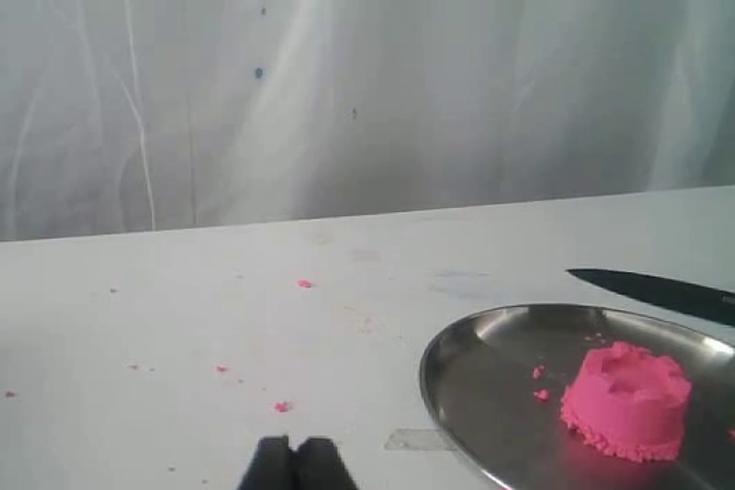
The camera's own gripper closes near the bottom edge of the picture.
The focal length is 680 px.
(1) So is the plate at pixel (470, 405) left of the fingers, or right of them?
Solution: right
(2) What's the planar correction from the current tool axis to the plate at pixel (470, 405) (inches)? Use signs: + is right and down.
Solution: [4.4, 5.4]
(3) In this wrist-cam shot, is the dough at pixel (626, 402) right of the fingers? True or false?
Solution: True
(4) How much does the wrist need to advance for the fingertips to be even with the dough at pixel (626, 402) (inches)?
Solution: 9.7
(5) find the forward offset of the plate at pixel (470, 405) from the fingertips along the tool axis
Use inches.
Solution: 11.0
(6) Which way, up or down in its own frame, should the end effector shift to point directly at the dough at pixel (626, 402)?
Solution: down
